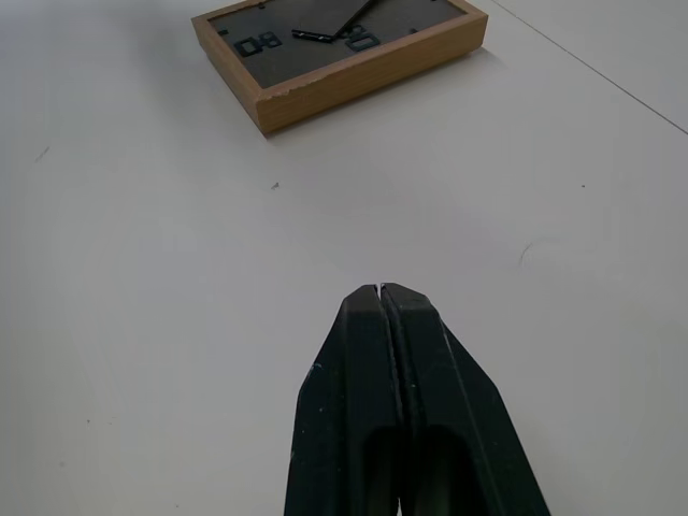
the surface at [230, 98] z-depth (mm): 256
depth at the surface at [428, 354] (mm): 67
distance from camera to the surface at [289, 210] (mm): 205
more distant of the surface at [201, 20] / the surface at [477, 397]: surface at [201, 20]
